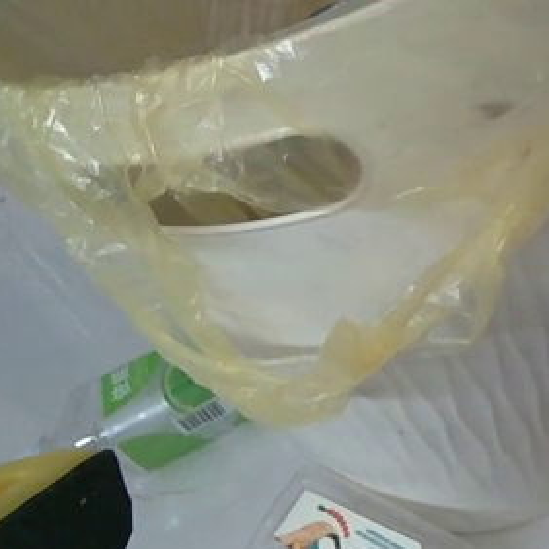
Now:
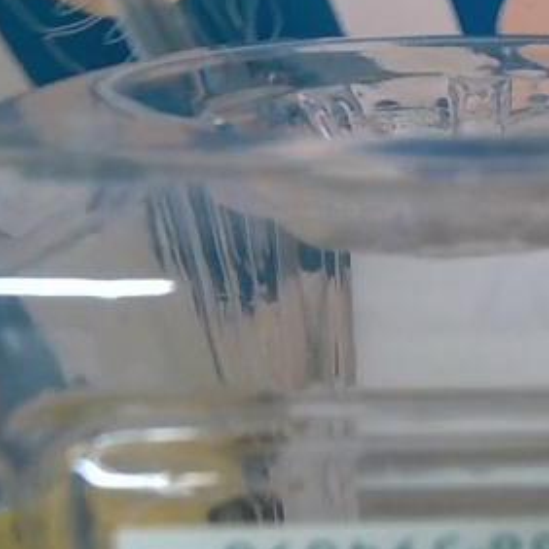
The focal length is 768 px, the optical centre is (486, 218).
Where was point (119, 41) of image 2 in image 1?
out of view
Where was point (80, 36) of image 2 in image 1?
out of view
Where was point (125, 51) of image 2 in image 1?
out of view
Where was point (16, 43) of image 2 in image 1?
out of view
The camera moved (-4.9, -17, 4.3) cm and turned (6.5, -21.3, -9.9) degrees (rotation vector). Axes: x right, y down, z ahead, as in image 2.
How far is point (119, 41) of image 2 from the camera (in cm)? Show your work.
Match in image 1: out of view, so can't triangulate
Estimated depth ≈ 72.7 cm
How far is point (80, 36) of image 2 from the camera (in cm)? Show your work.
Match in image 1: out of view, so can't triangulate
Estimated depth ≈ 70.4 cm
